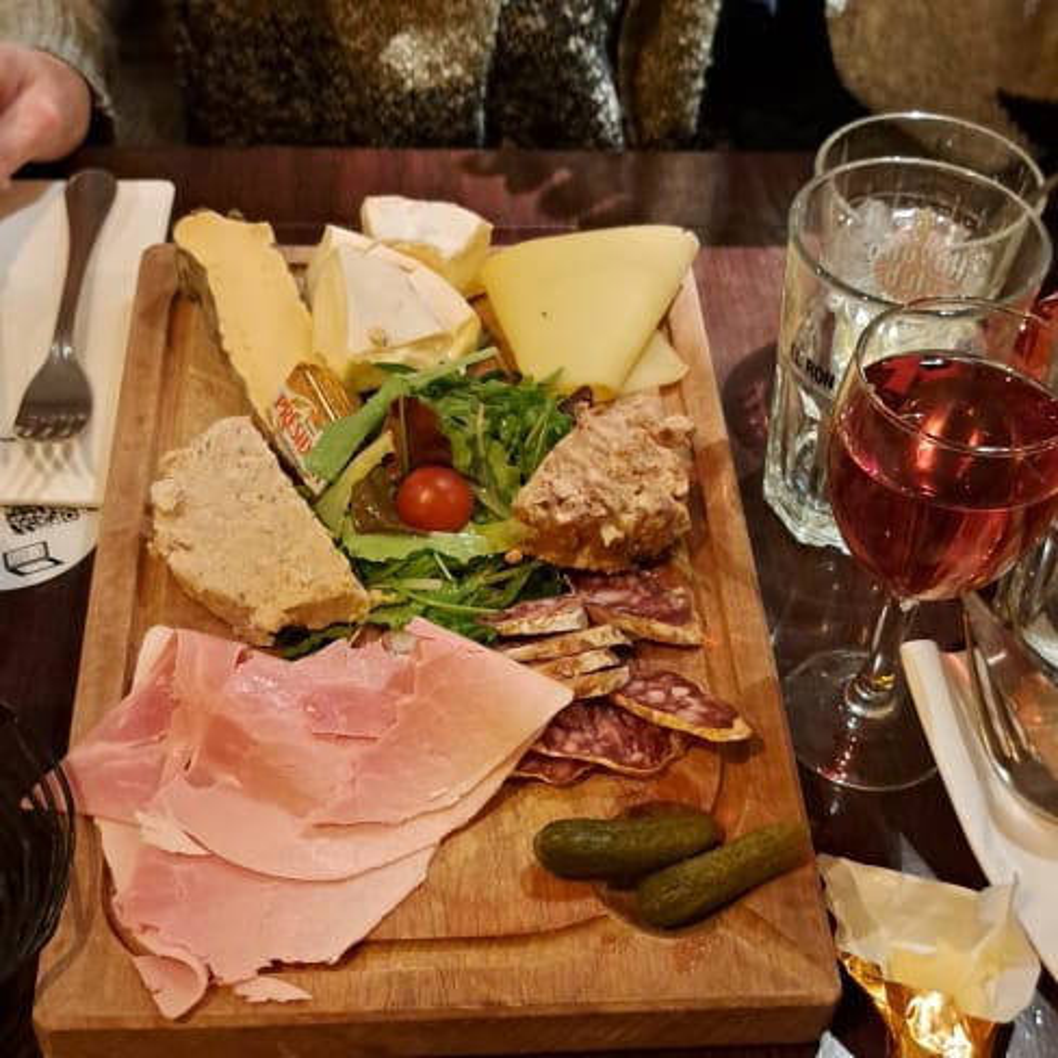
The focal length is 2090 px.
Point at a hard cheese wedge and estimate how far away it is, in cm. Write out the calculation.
Location: (588, 300)
Opposite edges: (506, 334), (697, 250)
Size in pixels = sqrt((697 - 506)^2 + (334 - 250)^2) = 209 px
Real size: about 9.3 cm
Distance = focal length * real size / size in pixels = 2090 * 9.3 / 209 = 93.0 cm
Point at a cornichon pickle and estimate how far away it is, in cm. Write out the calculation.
Location: (623, 844)
Opposite edges: (536, 855), (718, 833)
Size in pixels = sqrt((718 - 536)^2 + (855 - 833)^2) = 183 px
Real size: about 6.5 cm
Distance = focal length * real size / size in pixels = 2090 * 6.5 / 183 = 74.2 cm
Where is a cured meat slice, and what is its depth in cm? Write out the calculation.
Location: (265, 785)
Opposite edges: (113, 885), (534, 673)
Size in pixels = sqrt((534 - 113)^2 + (885 - 673)^2) = 471 px
Real size: about 17.2 cm
Distance = focal length * real size / size in pixels = 2090 * 17.2 / 471 = 76.3 cm
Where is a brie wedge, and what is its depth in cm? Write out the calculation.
Location: (382, 311)
Opposite edges: (306, 274), (469, 350)
Size in pixels = sqrt((469 - 306)^2 + (350 - 274)^2) = 180 px
Real size: about 7.9 cm
Distance = focal length * real size / size in pixels = 2090 * 7.9 / 180 = 91.7 cm
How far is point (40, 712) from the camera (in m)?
0.809
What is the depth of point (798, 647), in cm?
84.3
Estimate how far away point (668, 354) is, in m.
0.930
